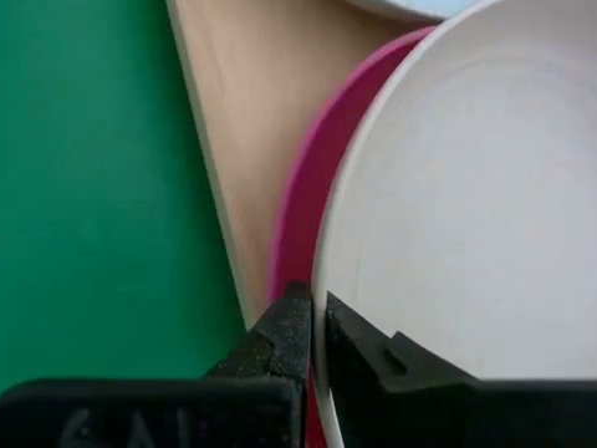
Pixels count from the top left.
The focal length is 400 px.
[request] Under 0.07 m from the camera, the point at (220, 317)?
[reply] No.
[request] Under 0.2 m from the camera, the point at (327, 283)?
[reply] Yes.
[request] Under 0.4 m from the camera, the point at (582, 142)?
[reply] Yes.
